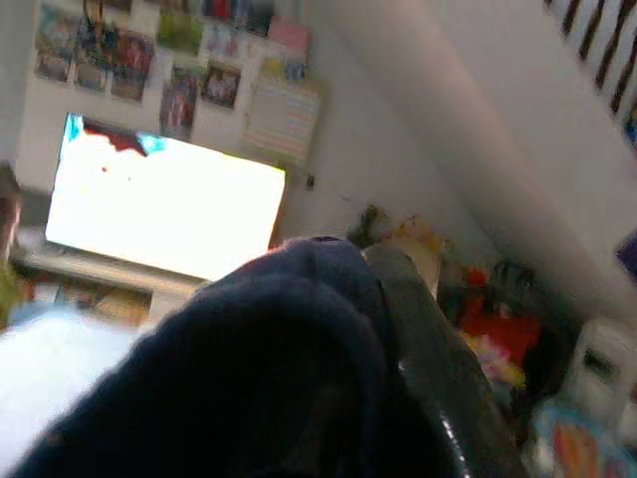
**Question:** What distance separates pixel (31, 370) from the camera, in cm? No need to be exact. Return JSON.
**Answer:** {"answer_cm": 54}

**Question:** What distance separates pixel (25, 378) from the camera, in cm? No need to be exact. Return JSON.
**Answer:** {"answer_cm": 52}

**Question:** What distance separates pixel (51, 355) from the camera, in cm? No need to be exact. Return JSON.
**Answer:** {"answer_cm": 59}

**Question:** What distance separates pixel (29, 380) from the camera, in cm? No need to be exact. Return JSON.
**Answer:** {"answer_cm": 52}

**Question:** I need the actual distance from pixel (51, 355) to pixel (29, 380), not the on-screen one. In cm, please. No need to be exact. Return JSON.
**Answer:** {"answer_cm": 7}

